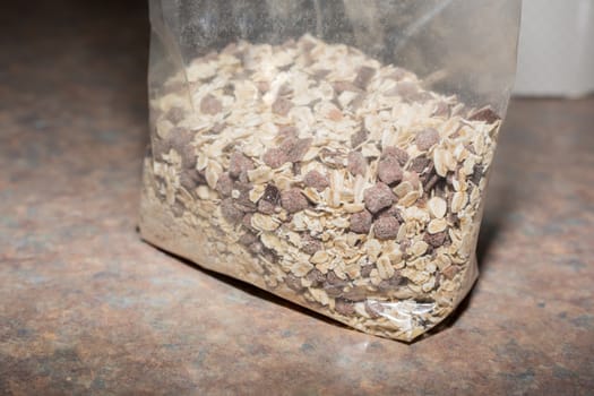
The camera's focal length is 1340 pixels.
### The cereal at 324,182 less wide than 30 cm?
Yes

